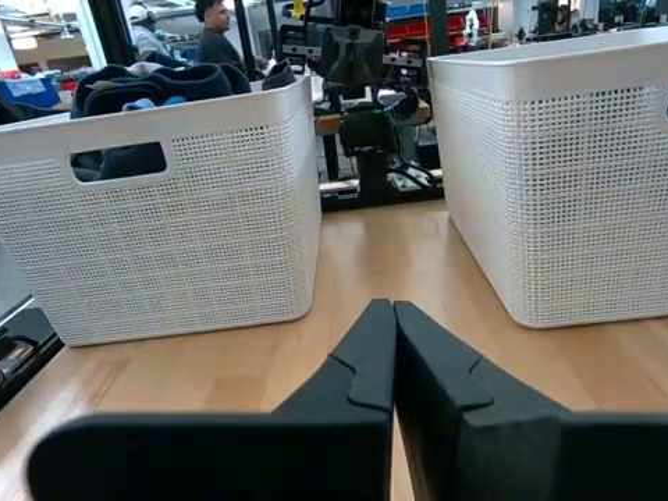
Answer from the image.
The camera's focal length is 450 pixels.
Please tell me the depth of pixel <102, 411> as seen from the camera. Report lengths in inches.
15.0 in
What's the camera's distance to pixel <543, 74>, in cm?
29.3 cm
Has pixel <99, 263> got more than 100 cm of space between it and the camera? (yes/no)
no
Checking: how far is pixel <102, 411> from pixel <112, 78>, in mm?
325 mm
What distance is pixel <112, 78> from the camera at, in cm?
47.0 cm
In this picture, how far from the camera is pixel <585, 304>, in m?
0.384 m
